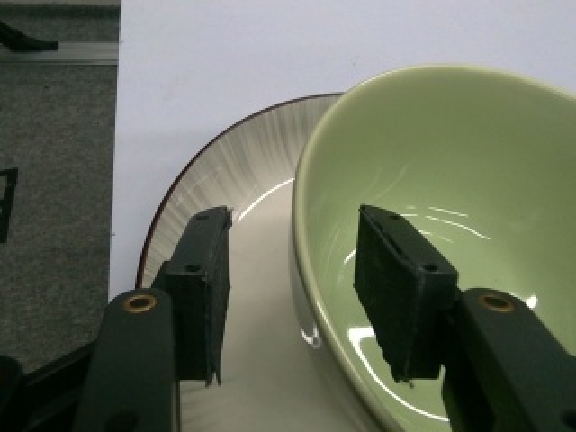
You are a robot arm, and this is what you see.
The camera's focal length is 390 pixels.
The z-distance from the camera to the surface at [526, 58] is 27 centimeters.
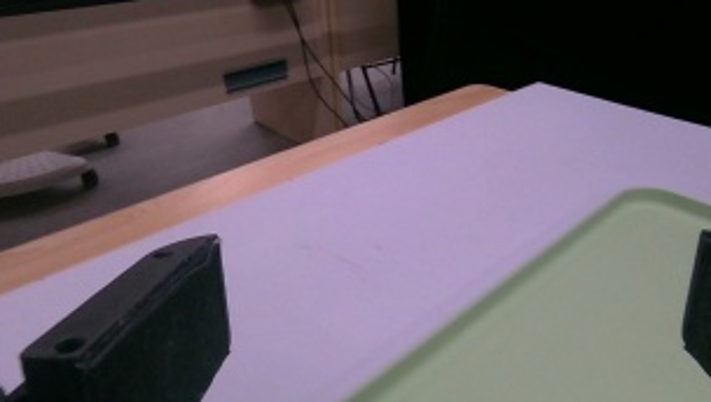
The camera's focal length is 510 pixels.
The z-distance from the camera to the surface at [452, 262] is 34 centimeters.
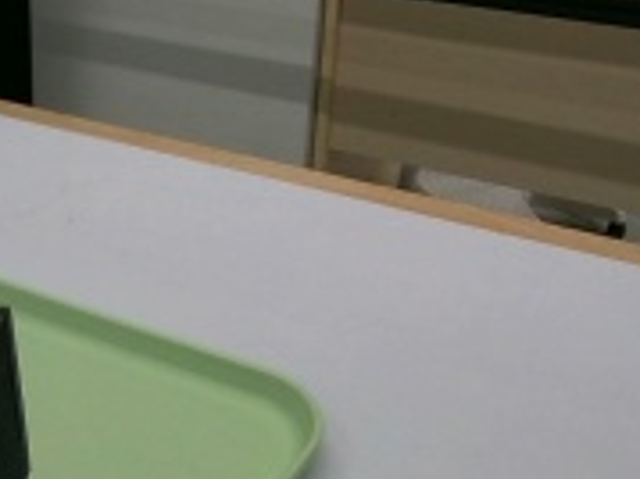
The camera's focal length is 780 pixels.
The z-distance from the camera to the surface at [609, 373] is 33 centimeters.
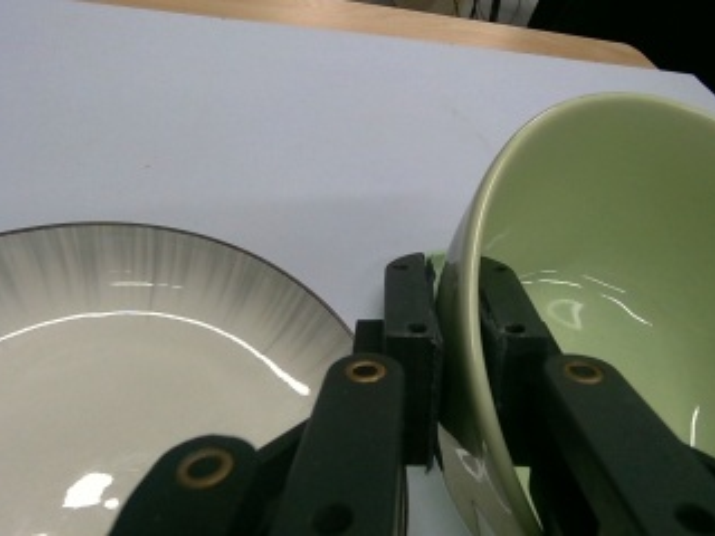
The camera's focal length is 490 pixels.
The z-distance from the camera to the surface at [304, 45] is 35 centimeters.
